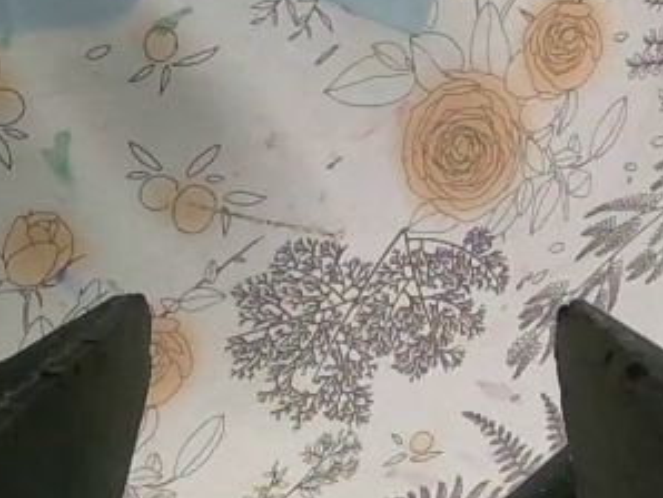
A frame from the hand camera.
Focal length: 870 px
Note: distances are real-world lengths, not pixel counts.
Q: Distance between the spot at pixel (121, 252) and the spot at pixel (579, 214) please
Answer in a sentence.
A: The real-world distance between the spot at pixel (121, 252) and the spot at pixel (579, 214) is approximately 137 mm.
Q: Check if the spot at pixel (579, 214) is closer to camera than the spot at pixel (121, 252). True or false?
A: False.
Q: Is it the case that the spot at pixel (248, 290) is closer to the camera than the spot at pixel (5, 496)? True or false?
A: False.
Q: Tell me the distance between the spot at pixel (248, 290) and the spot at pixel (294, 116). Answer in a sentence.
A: The direct distance between the spot at pixel (248, 290) and the spot at pixel (294, 116) works out to 48 mm.
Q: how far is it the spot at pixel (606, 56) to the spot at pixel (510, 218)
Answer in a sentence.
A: As the crow flies, the spot at pixel (606, 56) to the spot at pixel (510, 218) is 56 mm.
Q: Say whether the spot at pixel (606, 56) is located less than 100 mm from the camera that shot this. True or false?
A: False.
